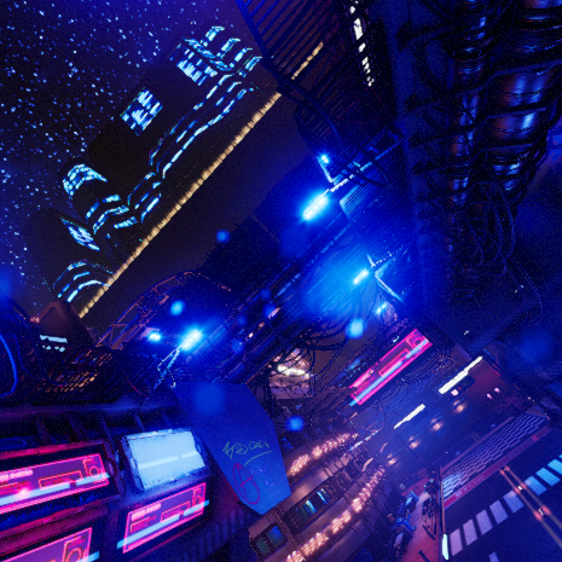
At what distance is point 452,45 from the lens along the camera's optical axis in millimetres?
8651

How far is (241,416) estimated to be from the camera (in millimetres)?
17794

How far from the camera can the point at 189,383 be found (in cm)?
1627

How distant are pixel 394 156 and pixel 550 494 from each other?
19.4 metres

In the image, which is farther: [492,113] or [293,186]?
[293,186]

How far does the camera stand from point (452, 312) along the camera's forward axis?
30.6m

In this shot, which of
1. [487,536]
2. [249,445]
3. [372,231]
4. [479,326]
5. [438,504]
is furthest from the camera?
[438,504]

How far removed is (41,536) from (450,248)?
19.1m

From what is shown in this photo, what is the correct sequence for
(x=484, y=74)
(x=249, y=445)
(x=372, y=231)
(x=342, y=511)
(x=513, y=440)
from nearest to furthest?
(x=484, y=74) → (x=372, y=231) → (x=249, y=445) → (x=342, y=511) → (x=513, y=440)

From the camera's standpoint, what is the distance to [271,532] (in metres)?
27.5

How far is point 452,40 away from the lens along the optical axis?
862cm

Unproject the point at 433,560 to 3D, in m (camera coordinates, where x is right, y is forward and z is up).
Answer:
(8.92, 22.02, -16.54)

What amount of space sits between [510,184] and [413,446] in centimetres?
6404

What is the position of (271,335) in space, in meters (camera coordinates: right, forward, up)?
(-0.68, 23.53, -3.45)

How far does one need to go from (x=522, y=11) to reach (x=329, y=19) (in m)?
3.97

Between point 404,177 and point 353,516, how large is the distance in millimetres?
24362

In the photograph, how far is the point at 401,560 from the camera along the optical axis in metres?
25.9

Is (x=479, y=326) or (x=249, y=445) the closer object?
(x=249, y=445)

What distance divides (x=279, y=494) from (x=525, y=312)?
23831 millimetres

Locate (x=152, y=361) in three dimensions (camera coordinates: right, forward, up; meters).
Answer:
(-3.75, 10.80, -2.39)

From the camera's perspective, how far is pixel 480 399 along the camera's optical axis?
215 ft

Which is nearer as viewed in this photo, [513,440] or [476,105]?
[476,105]

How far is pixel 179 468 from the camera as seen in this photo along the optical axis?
11460mm
